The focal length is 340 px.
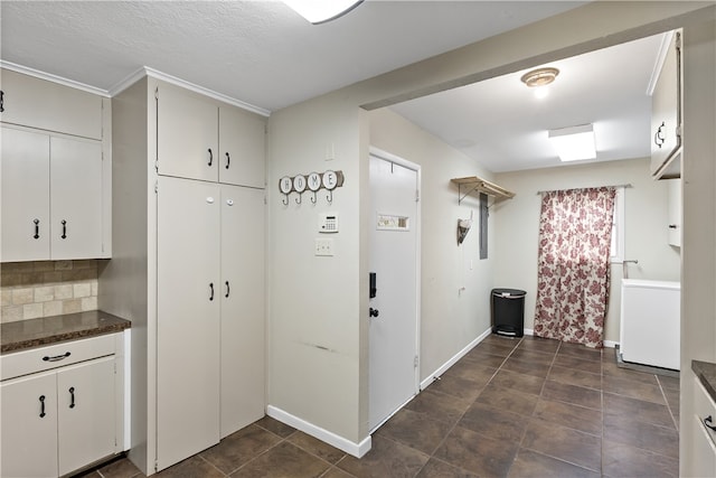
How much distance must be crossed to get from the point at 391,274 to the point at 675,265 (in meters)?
3.82

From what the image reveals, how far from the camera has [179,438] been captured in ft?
7.06

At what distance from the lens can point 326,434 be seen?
7.79 ft

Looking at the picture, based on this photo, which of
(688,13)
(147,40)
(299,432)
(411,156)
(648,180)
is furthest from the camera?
(648,180)

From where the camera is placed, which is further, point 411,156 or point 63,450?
point 411,156

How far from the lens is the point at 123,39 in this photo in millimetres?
1710

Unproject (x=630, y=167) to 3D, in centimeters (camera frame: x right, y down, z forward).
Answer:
(356, -93, 446)

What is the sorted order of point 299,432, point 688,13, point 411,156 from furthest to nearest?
point 411,156, point 299,432, point 688,13

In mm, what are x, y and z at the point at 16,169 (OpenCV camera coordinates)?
(-1997, -405, 1996)

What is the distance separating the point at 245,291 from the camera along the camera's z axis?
257cm

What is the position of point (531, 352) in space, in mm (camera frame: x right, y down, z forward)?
(2204, 1431, 4328)

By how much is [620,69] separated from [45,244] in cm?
373

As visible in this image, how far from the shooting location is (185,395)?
2.20 metres

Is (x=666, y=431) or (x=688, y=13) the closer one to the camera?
(x=688, y=13)

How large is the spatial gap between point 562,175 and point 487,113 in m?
2.78

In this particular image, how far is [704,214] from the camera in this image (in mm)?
1391

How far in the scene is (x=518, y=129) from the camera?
10.6ft

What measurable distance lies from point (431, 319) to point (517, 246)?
2639 millimetres

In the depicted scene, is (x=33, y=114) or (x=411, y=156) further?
(x=411, y=156)

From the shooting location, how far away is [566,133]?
3.20 m

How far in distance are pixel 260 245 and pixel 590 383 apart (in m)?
3.44

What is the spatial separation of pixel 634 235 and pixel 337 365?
4370 millimetres

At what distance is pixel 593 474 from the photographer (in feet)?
6.79
